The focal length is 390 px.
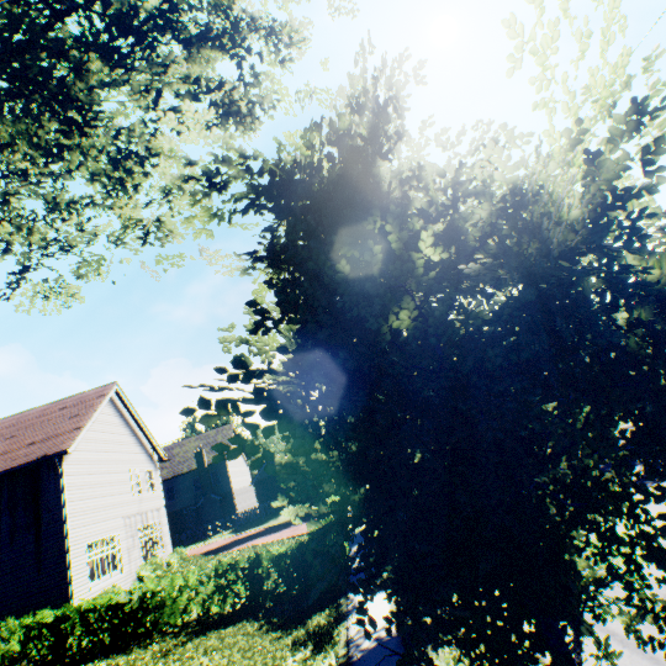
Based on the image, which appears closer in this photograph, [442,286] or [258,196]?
[442,286]

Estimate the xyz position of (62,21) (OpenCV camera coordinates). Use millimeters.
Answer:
(-5202, -6004, 7272)

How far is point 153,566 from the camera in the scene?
75.6 feet

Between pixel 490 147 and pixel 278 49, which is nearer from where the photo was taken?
pixel 490 147

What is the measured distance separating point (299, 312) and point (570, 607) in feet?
8.80

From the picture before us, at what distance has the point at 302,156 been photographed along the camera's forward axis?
173 inches

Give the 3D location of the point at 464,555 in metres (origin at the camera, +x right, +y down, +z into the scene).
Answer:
(0.87, 1.47, 2.71)

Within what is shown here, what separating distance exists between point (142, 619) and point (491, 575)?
1538cm

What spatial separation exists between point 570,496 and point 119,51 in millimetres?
7071

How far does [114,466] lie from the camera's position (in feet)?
76.0

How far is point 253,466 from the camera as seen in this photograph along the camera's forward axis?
9.09ft

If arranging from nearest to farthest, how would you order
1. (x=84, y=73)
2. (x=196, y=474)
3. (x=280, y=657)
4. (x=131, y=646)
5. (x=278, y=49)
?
(x=84, y=73) → (x=278, y=49) → (x=280, y=657) → (x=131, y=646) → (x=196, y=474)

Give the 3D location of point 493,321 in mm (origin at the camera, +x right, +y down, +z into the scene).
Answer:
(1063, -87, 2592)

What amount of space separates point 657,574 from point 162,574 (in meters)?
21.8

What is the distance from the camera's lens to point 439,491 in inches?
92.5

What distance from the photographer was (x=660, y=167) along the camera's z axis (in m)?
1.83

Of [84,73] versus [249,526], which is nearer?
[84,73]

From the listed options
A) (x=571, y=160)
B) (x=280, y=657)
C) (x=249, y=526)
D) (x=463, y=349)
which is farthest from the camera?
(x=249, y=526)

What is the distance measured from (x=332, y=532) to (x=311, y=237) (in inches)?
101

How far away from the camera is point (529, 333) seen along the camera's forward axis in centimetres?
236

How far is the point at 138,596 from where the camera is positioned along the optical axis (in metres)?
13.9

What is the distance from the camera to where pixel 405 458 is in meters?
2.17

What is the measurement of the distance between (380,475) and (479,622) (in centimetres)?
104
